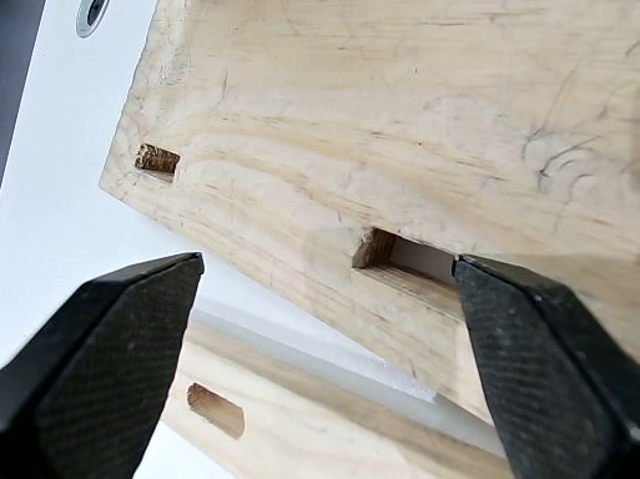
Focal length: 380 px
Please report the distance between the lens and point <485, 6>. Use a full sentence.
The camera sees point <485, 6> at a depth of 101 millimeters.
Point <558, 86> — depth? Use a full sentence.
The z-distance from the camera to point <558, 86> is 89 millimeters.
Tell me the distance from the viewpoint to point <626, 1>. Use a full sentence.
The z-distance from the camera to point <626, 1> is 93 millimeters.
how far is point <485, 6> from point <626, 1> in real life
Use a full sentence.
distance from point <626, 1> to point <485, 6> is roughly 35 millimeters
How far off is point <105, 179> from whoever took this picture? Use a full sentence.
Point <105, 179> has a depth from the camera of 214 millimeters.
